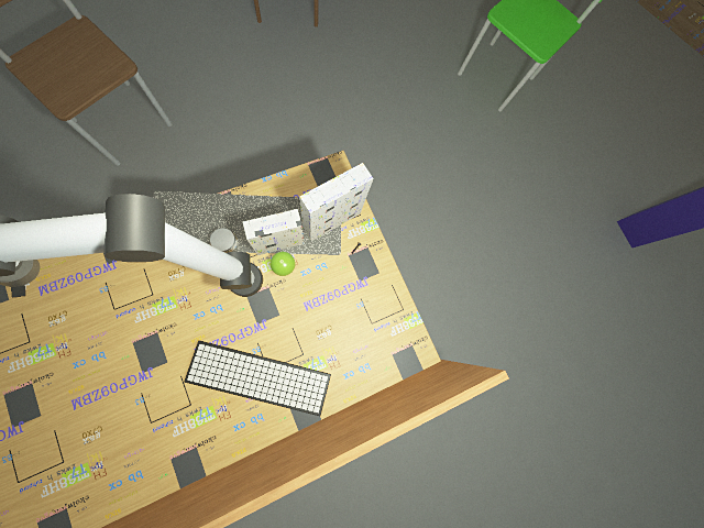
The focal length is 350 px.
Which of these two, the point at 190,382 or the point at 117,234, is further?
the point at 190,382

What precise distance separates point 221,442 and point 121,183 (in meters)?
1.687

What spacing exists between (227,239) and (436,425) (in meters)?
1.530

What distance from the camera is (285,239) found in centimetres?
109.0

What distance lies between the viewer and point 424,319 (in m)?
2.043

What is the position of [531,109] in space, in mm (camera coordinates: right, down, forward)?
(1262, -1085, 2434)

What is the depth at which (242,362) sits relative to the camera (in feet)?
3.573

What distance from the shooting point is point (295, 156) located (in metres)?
2.167

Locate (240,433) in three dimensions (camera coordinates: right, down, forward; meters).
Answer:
(-0.342, 0.521, 1.062)

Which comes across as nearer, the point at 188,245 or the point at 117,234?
the point at 117,234

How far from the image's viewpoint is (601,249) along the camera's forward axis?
7.433 feet

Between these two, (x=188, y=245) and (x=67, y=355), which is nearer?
(x=188, y=245)

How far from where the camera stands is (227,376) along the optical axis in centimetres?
107.8

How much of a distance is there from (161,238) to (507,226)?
2.117m

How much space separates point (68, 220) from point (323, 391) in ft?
2.635

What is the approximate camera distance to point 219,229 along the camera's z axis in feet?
3.770

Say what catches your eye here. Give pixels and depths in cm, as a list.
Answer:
- box [334,201]: 96.3 cm
- keyboard [257,377]: 108.7 cm
- can [223,240]: 114.3 cm

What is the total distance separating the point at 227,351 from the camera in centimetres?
109.1
